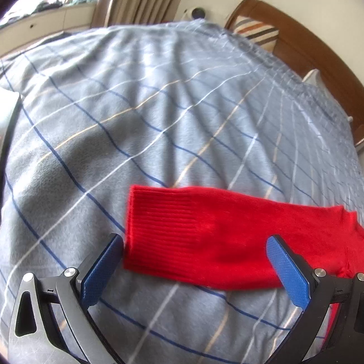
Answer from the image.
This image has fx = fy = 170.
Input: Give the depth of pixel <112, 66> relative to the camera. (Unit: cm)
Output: 20.7 centimeters, roughly.
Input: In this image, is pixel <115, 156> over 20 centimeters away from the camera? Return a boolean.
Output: False
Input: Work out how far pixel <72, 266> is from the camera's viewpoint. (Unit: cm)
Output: Roughly 8.6 centimeters.
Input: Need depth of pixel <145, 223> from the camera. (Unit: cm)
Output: Approximately 12.1 centimeters.
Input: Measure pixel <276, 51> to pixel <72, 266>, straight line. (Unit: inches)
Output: approx 69.2 inches
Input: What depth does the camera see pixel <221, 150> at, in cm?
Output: Depth: 19.1 centimeters.
